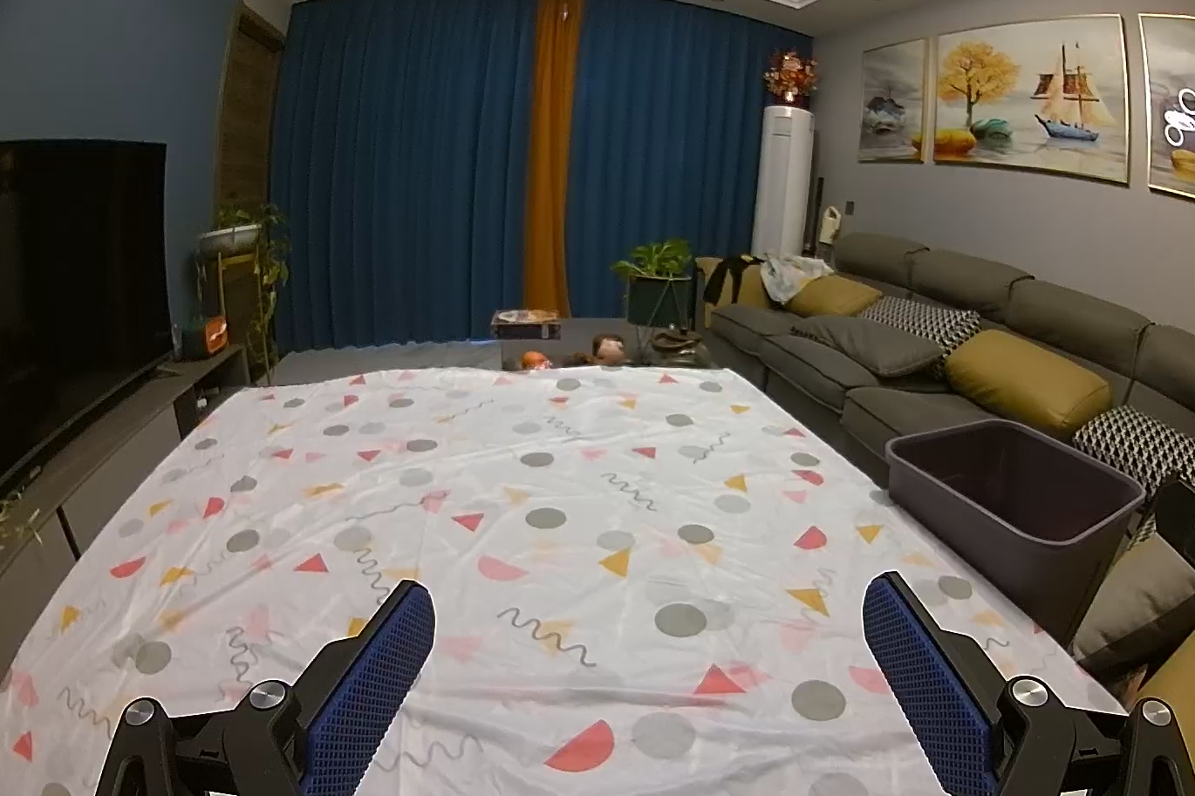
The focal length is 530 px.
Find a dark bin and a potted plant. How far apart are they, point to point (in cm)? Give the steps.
Dark bin: pixel (1030, 510), depth ≈ 51.9 cm
Potted plant: pixel (657, 278), depth ≈ 151.6 cm
Gap across the image ≈ 70.9 cm
Depth gap = 151.6 − 51.9 = 99.7 cm
Distance = √(gap across the image² + depth gap²) = √(70.9² + 99.7²) = 122.3 cm
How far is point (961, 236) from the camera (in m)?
2.240
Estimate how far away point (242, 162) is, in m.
2.073
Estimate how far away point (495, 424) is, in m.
0.592
